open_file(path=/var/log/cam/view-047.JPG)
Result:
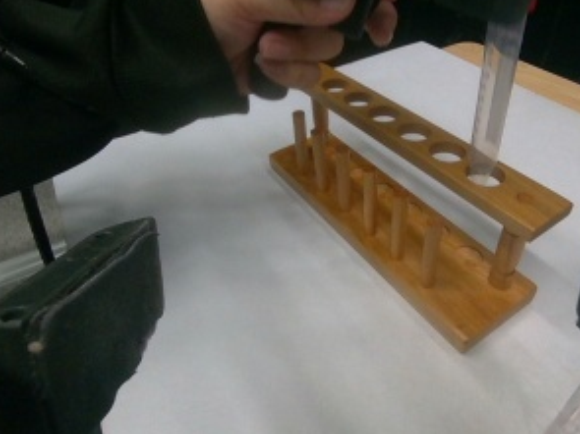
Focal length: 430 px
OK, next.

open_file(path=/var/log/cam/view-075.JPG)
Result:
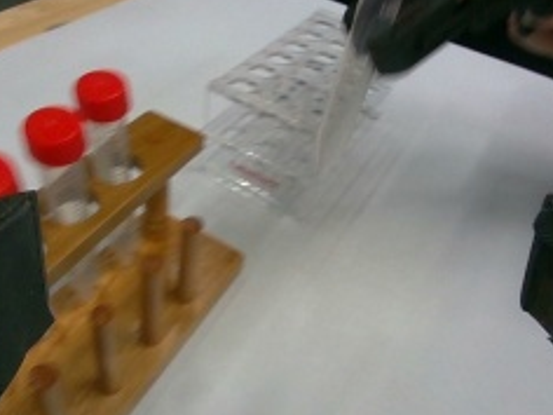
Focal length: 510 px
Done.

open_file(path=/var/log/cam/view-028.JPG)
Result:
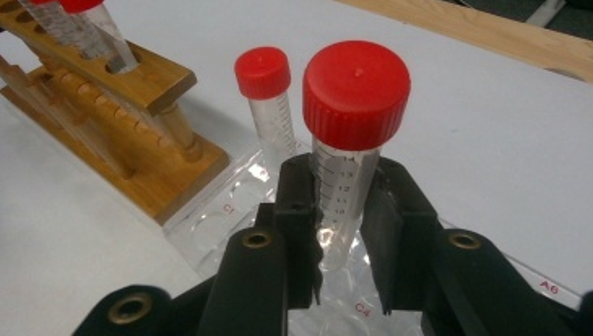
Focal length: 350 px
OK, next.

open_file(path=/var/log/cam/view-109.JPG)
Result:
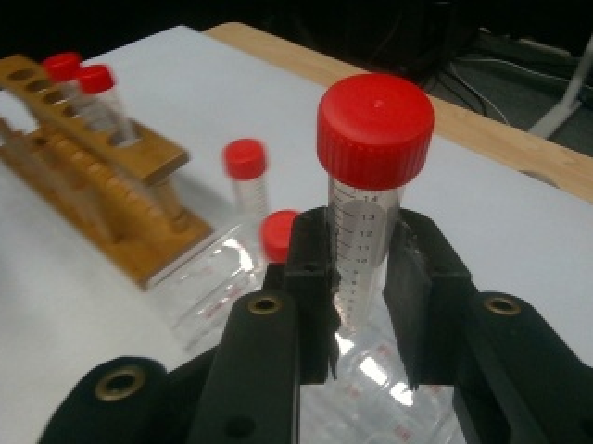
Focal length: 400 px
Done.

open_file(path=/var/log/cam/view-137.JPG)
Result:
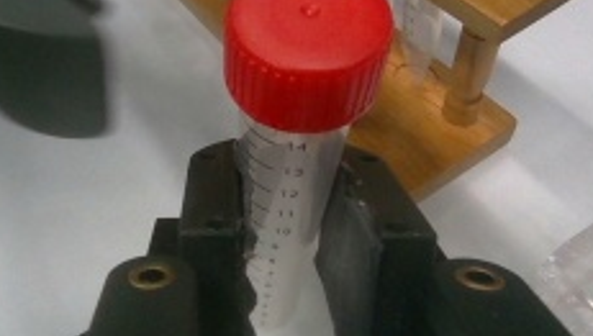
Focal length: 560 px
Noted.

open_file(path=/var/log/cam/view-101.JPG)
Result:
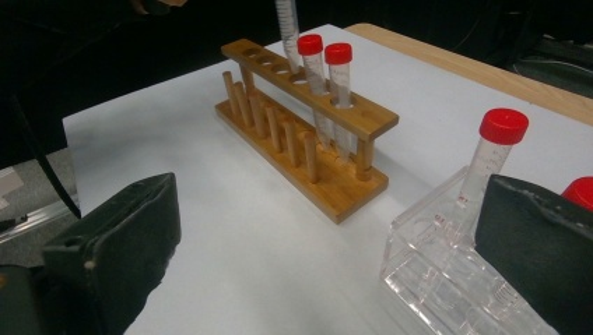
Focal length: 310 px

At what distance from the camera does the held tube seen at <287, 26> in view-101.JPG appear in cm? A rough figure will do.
Approximately 26 centimetres.
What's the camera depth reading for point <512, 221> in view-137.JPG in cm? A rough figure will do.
The depth is 24 centimetres.
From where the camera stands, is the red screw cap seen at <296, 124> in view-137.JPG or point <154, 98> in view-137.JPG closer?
The red screw cap seen at <296, 124> in view-137.JPG, it seems.
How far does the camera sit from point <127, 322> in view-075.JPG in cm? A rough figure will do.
It's 25 centimetres away.
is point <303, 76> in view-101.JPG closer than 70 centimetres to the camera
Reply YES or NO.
YES
